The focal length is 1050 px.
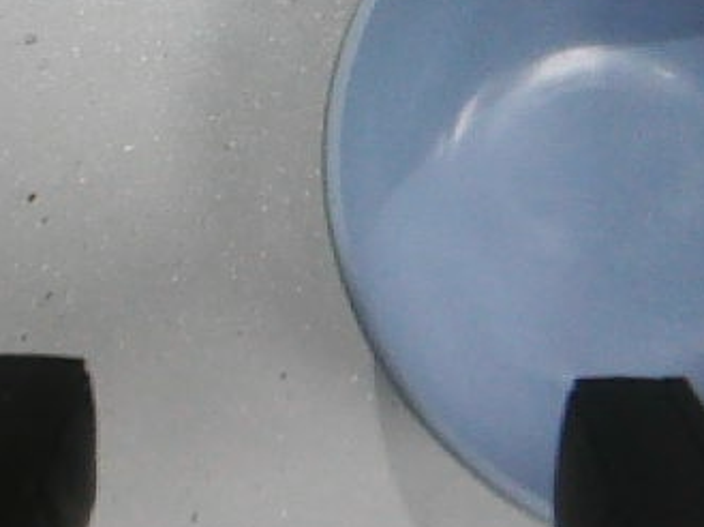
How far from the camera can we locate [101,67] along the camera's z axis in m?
0.24

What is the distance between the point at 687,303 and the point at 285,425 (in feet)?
0.32

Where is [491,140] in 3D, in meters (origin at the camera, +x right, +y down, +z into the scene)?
(0.033, -0.029, 0.245)

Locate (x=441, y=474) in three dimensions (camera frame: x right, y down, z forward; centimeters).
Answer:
(2.0, 4.7, 23.8)

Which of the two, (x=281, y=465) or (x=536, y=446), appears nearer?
(x=536, y=446)

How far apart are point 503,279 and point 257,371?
0.06 meters

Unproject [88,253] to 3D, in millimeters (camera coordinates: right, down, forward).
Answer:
(-60, -2, 239)

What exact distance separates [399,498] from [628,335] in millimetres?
64

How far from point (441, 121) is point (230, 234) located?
5.5 centimetres

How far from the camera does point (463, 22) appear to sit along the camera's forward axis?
224 millimetres

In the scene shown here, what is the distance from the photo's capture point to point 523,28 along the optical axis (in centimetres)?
23.6

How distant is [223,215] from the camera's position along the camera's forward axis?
242 millimetres

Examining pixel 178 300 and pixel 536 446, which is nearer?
pixel 536 446

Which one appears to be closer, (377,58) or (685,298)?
(377,58)

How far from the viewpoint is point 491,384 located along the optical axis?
0.23m

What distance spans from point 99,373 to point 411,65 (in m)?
0.10

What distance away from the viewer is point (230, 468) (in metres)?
0.24

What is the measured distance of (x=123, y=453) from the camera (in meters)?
0.23

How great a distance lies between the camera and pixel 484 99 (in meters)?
0.24

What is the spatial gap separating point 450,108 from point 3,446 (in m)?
0.16

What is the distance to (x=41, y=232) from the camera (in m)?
0.24
